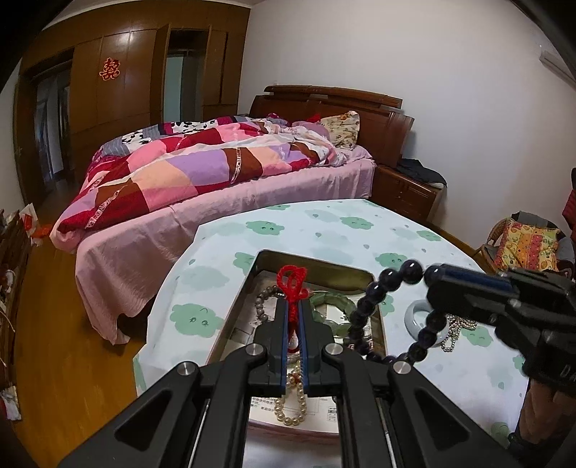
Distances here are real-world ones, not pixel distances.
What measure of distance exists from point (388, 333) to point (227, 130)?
129.7 cm

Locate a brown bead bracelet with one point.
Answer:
[261, 305]

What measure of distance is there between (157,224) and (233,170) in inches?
15.66

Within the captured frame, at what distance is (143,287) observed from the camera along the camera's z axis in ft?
2.256

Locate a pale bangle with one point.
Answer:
(410,312)

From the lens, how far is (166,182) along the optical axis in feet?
2.271

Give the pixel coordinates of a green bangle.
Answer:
(329,298)

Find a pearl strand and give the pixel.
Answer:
(291, 406)

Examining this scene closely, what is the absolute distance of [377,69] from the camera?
4.696 ft

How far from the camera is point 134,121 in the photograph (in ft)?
6.523

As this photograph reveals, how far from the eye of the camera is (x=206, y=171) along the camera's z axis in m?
0.799

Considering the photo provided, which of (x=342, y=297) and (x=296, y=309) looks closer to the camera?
(x=296, y=309)

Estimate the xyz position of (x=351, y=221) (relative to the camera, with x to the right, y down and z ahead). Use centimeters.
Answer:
(12.5, -5.6, 44.1)

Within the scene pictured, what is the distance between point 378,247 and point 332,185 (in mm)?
956

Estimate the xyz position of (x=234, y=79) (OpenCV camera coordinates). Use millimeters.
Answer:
(-876, -2648, 2640)

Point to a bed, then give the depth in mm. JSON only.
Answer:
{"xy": [215, 173], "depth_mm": 825}

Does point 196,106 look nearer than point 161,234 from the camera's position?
No

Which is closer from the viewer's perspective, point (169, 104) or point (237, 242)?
point (237, 242)

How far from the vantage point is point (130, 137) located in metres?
1.277

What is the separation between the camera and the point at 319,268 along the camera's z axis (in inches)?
10.83

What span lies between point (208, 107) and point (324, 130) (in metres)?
2.107

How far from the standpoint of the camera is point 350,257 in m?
0.355

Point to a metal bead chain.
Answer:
(456,330)
